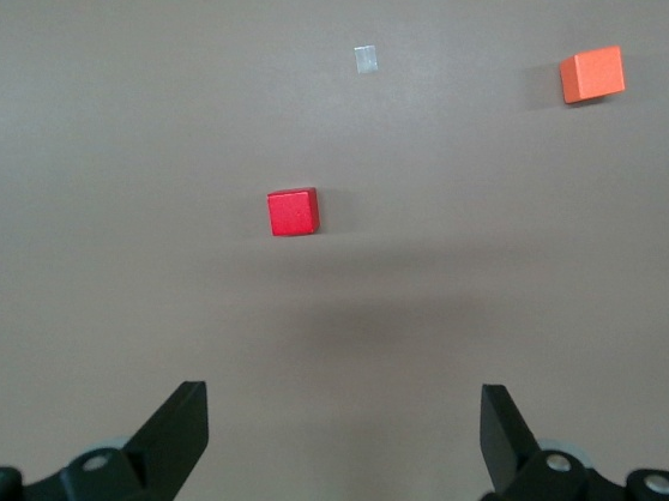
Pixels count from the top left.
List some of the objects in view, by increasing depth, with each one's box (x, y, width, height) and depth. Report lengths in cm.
- orange cube: [560, 46, 66, 57]; 50.6 cm
- red cube: [267, 187, 53, 49]; 53.5 cm
- small clear plastic square: [355, 46, 23, 28]; 55.3 cm

